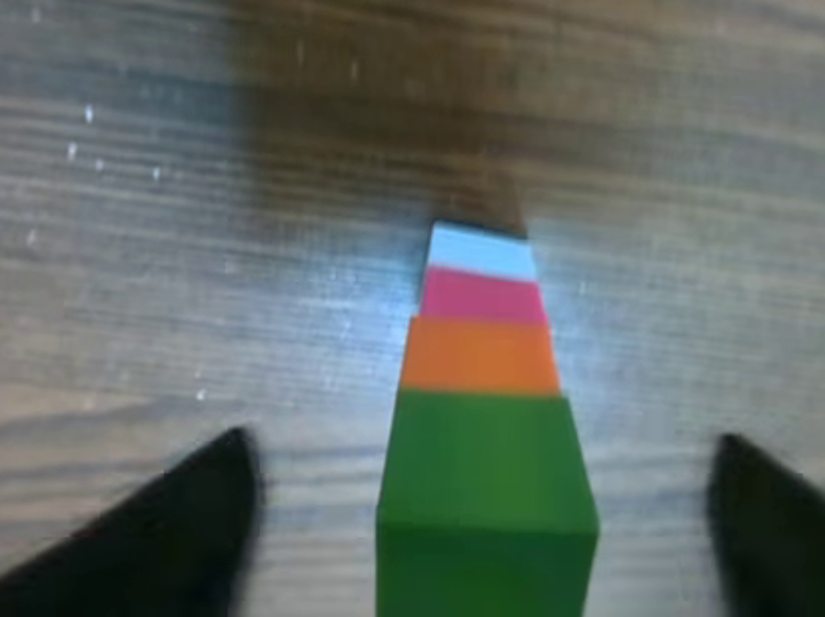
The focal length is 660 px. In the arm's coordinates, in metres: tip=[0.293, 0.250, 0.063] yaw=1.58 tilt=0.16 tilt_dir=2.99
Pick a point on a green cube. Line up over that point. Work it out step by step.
Green cube: pixel (484, 486)
Where the gripper would land: (482, 465)
Offset right in the picture ≈ 0.000 m
Offset up in the picture ≈ 0.008 m (as if seen from straight overhead; perspective puts the point's pixel below the landing spot)
Picture right, in the arm's axes = (cos(yaw), sin(yaw)) = (cos(1.58), sin(1.58)) = (-0.009, 1.000)
Picture up, in the arm's axes = (-sin(yaw), cos(yaw)) = (-1.000, -0.009)
Move = offset right × picture right + offset up × picture up = 0.000 × (-0.009, 1.000) + 0.008 × (-1.000, -0.009) = (-0.008, 0.000) m
Target = tip + move = (0.293, 0.250) + (-0.008, 0.000) = (0.285, 0.250) m
Length of the move = √((-0.008)² + 0.000²) = 0.008 m
Already lined up (within 0.02 m)? 0.008 < 0.02, so yes
